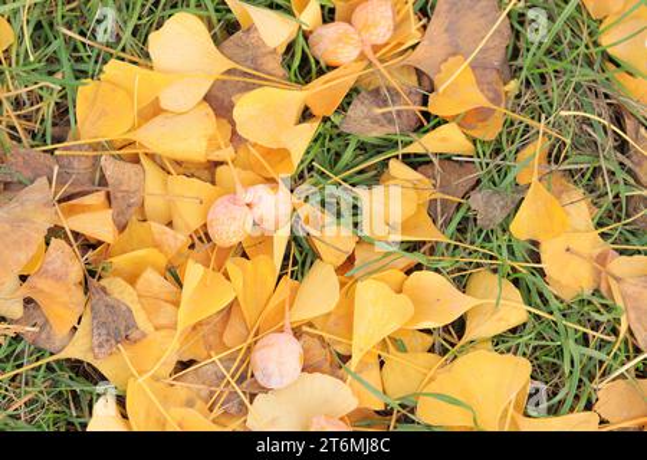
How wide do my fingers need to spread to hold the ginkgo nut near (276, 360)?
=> roughly 0.9 inches
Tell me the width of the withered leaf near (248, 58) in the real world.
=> roughly 1.6 inches
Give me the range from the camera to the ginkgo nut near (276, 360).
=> roughly 25.7 inches
